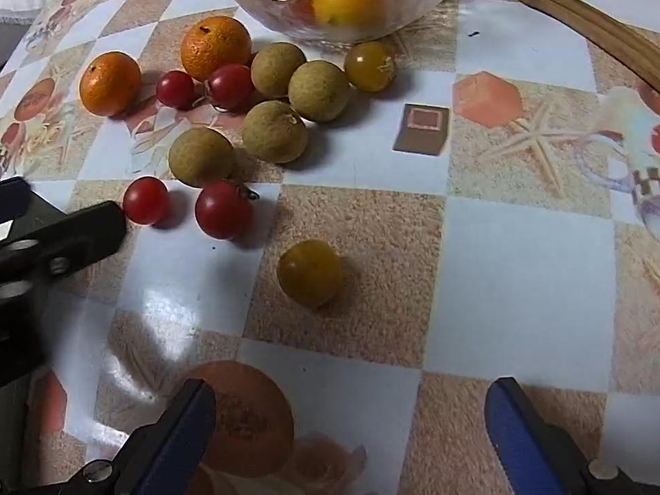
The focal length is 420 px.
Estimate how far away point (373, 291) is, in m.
0.15
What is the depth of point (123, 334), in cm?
16.2
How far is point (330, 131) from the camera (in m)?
0.17
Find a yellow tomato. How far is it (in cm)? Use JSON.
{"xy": [310, 271], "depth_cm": 13.6}
